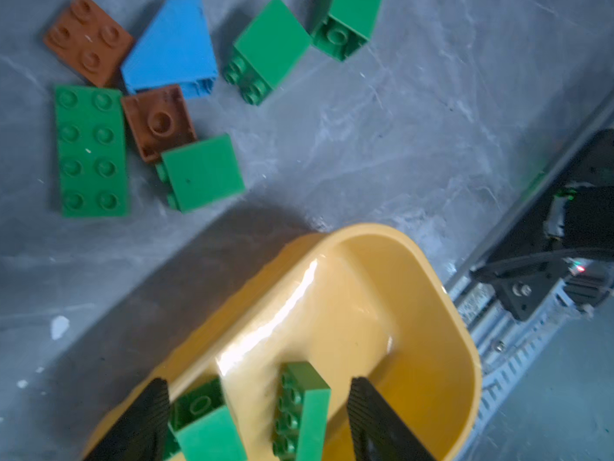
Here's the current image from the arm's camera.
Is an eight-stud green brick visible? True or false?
true
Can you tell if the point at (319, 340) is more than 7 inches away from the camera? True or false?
true
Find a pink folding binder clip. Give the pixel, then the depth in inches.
I can't tell, because I don't see any pink folding binder clip.
